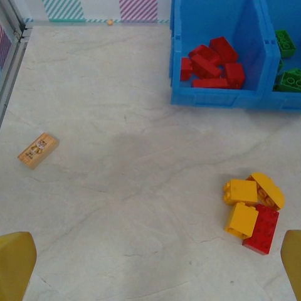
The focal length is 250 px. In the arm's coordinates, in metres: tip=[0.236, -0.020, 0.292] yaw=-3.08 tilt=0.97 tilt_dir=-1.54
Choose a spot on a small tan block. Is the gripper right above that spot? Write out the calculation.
Small tan block: at (38, 150)
Going straight down, the gripper lands at: (149, 276)
Offset right in the image: about -0.182 m
Offset up in the image: about 0.186 m
Image right, in the arm's axes = (cos(yaw), sin(yaw)) = (cos(-3.08), sin(-3.08)) = (-0.998, -0.062)
Image up, in the arm's axes = (-sin(yaw), cos(yaw)) = (0.062, -0.998)
Move = offset right * image right + offset up * image up = -0.182 * (-0.998, -0.062) + 0.186 * (0.062, -0.998) = (0.193, -0.174) m
New position = tip + move = (0.236, -0.020) + (0.193, -0.174) = (0.429, -0.194) m
Length of the move = sqrt(0.193^2 + (-0.174)^2) = 0.260 m
Lined up (within 0.02 m)? 0.260 >= 0.02, so no
